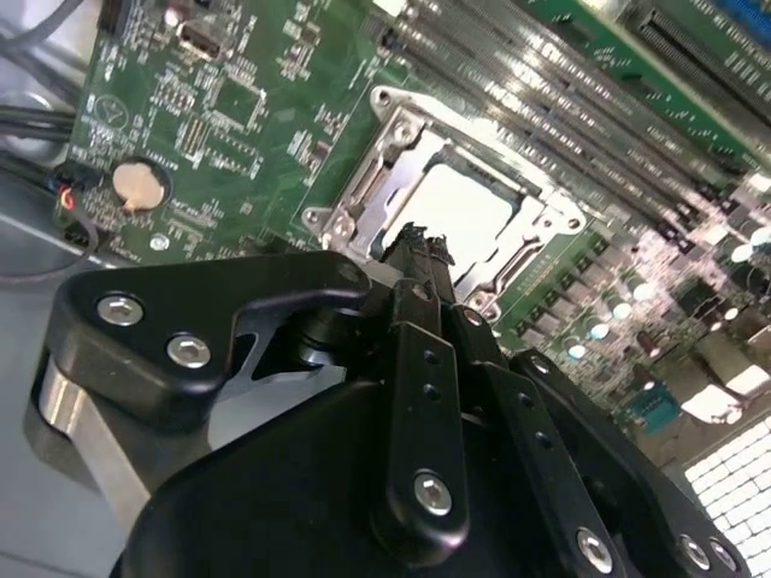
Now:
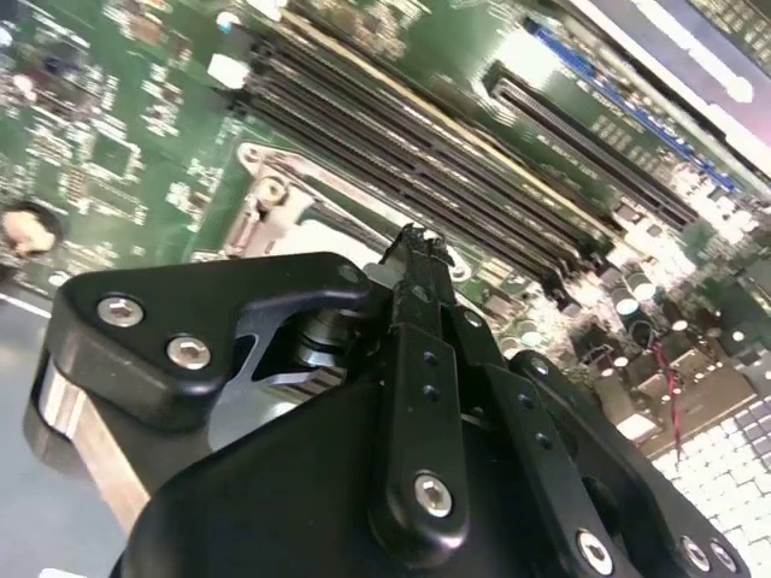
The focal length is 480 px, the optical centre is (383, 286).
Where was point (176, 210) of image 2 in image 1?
[294, 161]
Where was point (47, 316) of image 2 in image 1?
hidden
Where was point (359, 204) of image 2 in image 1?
[489, 148]
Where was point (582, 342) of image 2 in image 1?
[688, 297]
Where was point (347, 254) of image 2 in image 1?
[470, 203]
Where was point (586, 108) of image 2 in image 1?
[719, 45]
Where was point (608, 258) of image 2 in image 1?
[731, 199]
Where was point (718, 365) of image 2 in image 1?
out of view
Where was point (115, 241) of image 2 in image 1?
[224, 198]
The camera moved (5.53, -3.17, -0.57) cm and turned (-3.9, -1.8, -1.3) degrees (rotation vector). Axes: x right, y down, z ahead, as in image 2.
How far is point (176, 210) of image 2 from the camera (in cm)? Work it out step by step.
Same point in image 1: (294, 161)
Lens distortion: small
Without the rotation = (294, 161) rotated by (3.9, 1.8, 1.3) degrees = (311, 124)
Parallax in x = 311 - 176 = 135 px
Pixels from centre = 311 - 383 = -72 px
Depth = (focal length * move right - pixels from centre * move ahead) / parallax = (480 * 5.53 - (-72) * (-0.57)) / 135 = (2654.4 - 41.04) / 135 = 2613.36 / 135 = 19.4 cm
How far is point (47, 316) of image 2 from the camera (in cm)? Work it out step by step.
Same point in image 1: hidden, so can't triangulate
Depth by eye: about 21.9 cm
